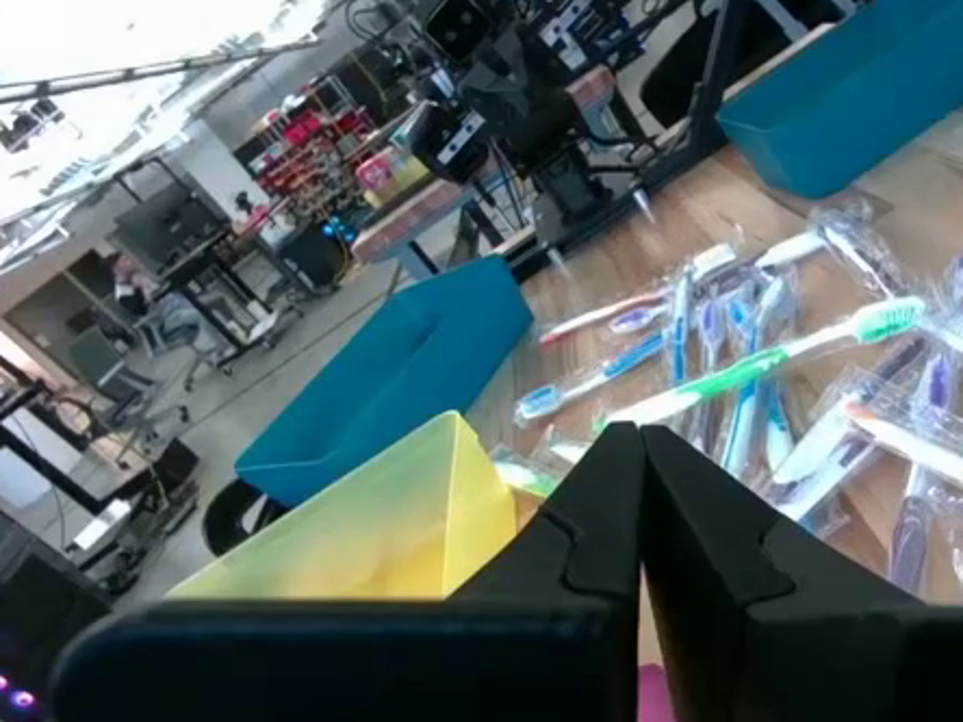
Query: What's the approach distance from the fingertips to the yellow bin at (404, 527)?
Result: About 30.7 cm.
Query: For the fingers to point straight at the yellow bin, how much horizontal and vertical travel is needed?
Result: Left 13.4 cm, then down 22.5 cm.
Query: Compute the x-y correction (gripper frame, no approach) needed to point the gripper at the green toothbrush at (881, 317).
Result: Right 13.3 cm, then down 5.0 cm.
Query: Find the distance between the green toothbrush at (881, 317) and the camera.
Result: About 34.1 cm.
